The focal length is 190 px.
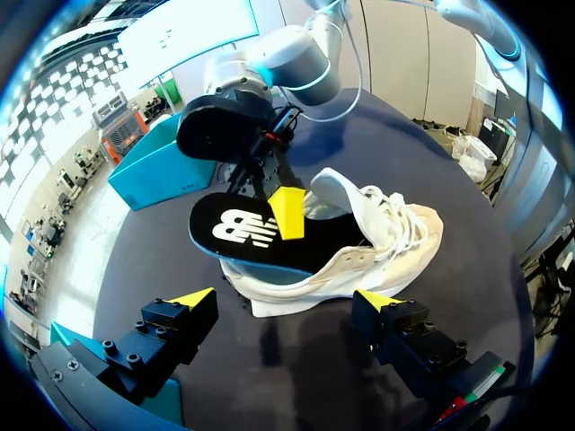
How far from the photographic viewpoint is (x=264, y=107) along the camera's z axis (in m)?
0.191

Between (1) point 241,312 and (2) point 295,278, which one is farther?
(1) point 241,312

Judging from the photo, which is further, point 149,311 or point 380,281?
point 380,281

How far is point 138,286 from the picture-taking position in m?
0.284

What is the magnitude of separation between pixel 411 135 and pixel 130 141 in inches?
131.63

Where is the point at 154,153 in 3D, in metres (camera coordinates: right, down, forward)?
(-0.285, -0.147, 0.325)

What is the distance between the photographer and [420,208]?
202 mm

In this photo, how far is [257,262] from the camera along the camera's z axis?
0.131 meters

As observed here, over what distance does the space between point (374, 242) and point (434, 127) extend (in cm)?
287.4

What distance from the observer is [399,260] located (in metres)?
0.177

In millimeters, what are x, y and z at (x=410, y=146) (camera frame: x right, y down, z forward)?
(323, -190, 389)

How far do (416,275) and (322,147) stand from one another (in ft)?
1.174

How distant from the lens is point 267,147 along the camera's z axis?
16.8 centimetres

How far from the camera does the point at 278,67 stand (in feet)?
0.706

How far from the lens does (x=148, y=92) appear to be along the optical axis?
4174 mm

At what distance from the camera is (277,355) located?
19.0 centimetres

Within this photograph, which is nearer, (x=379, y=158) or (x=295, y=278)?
(x=295, y=278)

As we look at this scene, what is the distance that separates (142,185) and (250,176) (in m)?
0.393

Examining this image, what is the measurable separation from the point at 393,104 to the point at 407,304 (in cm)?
253.3

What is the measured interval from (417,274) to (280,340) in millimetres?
188

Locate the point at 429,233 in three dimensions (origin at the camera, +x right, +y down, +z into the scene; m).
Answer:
(0.170, 0.016, 0.179)

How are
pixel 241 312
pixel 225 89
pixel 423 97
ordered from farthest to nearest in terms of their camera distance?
pixel 423 97
pixel 241 312
pixel 225 89

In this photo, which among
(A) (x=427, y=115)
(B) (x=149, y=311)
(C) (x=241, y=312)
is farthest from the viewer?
(A) (x=427, y=115)
